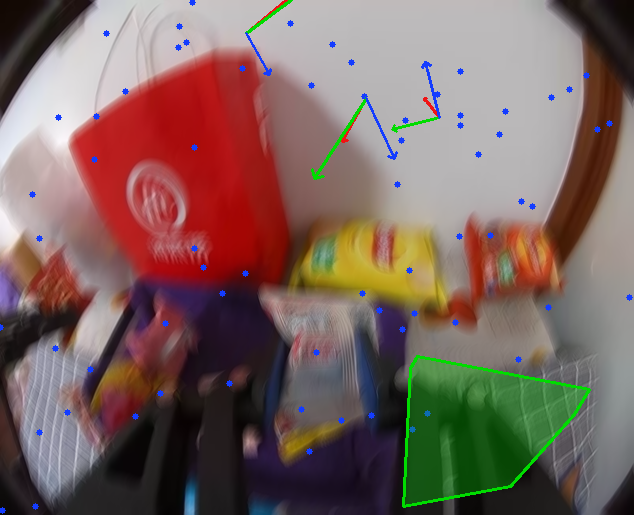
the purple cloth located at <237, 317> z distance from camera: 274 mm
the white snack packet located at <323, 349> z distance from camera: 101 mm
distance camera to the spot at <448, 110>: 213 mm
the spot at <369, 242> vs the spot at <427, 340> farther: the spot at <369, 242>
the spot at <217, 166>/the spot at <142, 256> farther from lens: the spot at <142, 256>
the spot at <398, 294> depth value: 267 mm
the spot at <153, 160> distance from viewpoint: 168 mm
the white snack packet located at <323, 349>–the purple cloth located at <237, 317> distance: 201 mm
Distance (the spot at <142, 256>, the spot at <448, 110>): 431 mm
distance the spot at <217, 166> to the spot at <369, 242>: 195 mm
